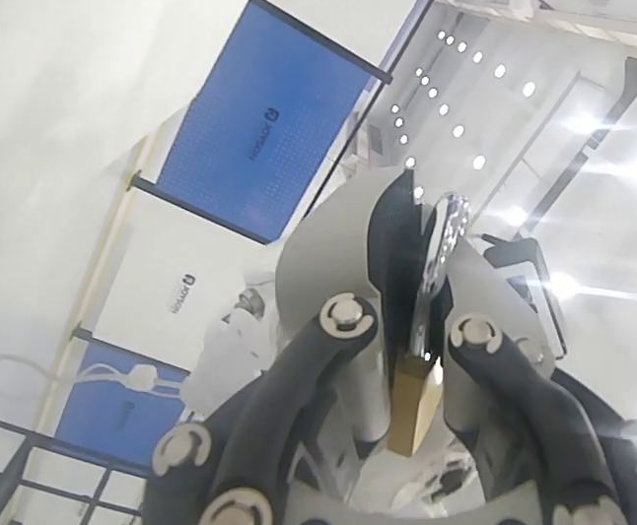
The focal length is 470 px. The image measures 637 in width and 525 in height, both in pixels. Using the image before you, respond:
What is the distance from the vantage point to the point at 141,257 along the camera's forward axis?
362.6 centimetres

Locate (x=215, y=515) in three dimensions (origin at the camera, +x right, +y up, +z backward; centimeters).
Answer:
(-1.3, -3.3, -6.9)

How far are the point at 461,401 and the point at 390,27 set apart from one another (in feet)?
9.71

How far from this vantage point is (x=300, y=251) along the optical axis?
113 millimetres

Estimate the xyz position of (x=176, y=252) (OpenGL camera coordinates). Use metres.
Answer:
(-0.976, 0.077, -3.580)

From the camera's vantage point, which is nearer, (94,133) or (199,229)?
(94,133)

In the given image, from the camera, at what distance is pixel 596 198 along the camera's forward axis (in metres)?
4.74

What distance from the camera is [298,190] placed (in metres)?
3.26

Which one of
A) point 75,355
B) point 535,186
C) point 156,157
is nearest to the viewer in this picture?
point 156,157

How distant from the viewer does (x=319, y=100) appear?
2917 millimetres

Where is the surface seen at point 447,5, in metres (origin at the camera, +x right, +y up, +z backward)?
(1.852, 3.834, -6.485)

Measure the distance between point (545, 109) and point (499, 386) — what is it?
6207 mm

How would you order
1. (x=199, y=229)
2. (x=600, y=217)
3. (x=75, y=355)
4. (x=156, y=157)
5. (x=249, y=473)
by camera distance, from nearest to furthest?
(x=249, y=473) → (x=156, y=157) → (x=199, y=229) → (x=75, y=355) → (x=600, y=217)

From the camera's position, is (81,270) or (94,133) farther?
(81,270)

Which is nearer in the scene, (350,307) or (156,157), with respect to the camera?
(350,307)

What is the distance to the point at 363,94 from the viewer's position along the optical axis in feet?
9.69

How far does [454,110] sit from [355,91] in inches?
163.75

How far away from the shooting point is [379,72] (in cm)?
279.4

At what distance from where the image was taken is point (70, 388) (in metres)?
4.27

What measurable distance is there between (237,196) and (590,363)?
3.88 metres

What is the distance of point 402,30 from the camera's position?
271.6cm

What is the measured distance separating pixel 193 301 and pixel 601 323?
3.93 meters

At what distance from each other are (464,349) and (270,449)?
0.04 meters
